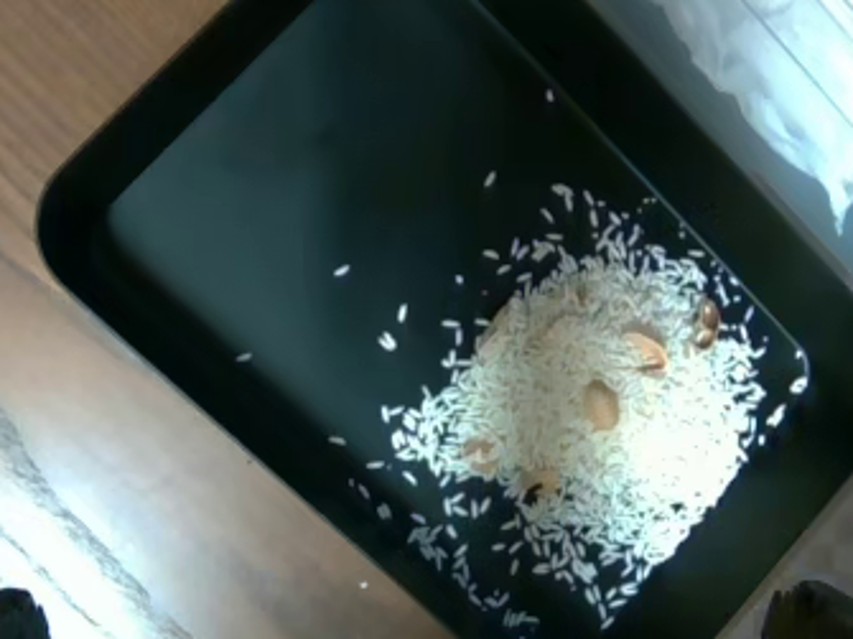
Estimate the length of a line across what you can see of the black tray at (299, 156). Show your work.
Real span: about 28.2 cm
Edge pixels: (212, 26), (763, 577)
Span in pixels = sqrt((763 - 212)^2 + (577 - 26)^2) = 779 px
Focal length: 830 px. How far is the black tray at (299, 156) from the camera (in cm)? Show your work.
Distance from the camera = focal length * real span / span in pixels = 830 * 28.2 / 779 = 30.0 cm
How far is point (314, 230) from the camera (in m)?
0.30
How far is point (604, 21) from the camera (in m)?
0.28
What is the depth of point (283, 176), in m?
0.30
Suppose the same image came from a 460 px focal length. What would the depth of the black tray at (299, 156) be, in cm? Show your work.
Distance from the camera = focal length * real span / span in pixels = 460 * 28.2 / 779 = 16.7 cm
